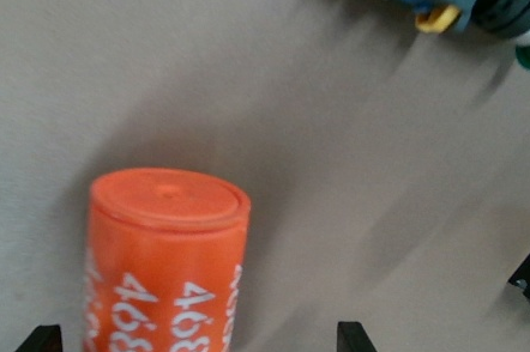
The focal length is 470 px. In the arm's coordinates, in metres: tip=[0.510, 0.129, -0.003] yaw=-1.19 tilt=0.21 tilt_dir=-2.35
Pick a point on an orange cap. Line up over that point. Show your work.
Orange cap: at (168, 228)
Spot straight below the gripper: (202, 333)
Gap right in the image ≈ -0.007 m
Gap up in the image ≈ 0.058 m
Image right, in the arm's axes = (cos(yaw), sin(yaw)) = (cos(-1.19), sin(-1.19)) = (0.372, -0.928)
Image up, in the arm's axes = (-sin(yaw), cos(yaw)) = (0.928, 0.372)
Move = gap right × image right + gap up × image up = -0.007 × (0.372, -0.928) + 0.058 × (0.928, 0.372) = (0.051, 0.028) m
New position = tip + move = (0.510, 0.129) + (0.051, 0.028) = (0.561, 0.157) m
Distance to move = √(0.051² + 0.028²) = 0.058 m
Lined up to begin with (within 0.02 m)? 0.058 ≥ 0.02, so no
